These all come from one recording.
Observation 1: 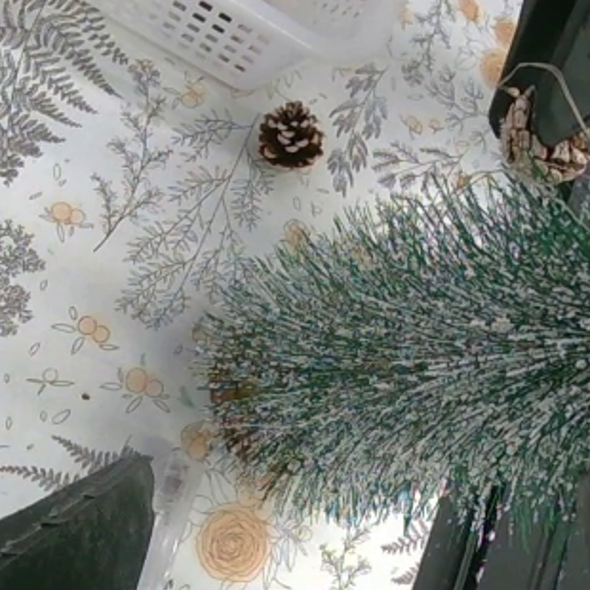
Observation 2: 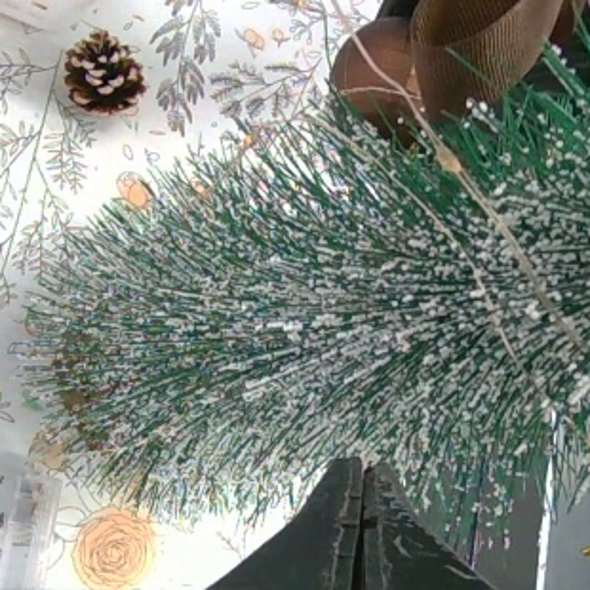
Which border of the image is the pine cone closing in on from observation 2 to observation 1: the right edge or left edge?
right edge
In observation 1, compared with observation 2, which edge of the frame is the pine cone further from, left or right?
left
